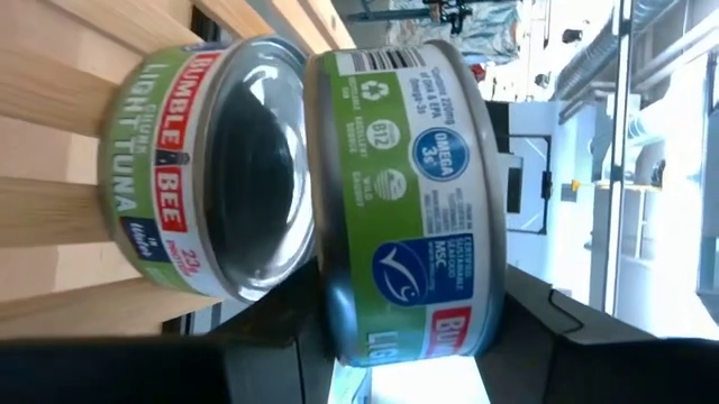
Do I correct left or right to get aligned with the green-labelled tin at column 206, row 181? left
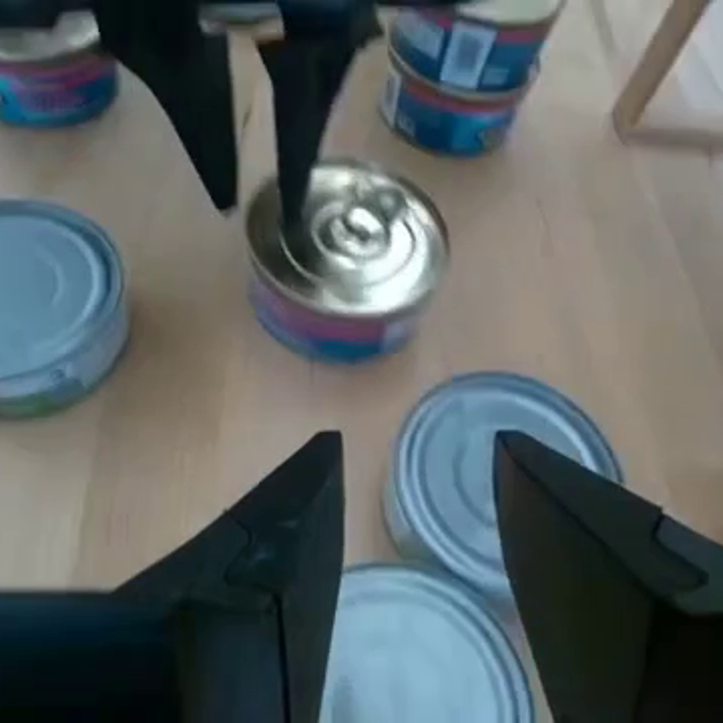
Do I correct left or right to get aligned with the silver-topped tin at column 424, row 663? right
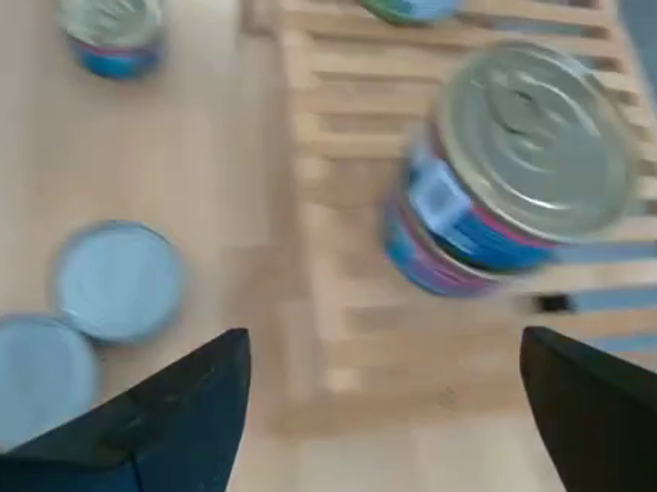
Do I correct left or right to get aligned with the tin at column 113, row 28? left
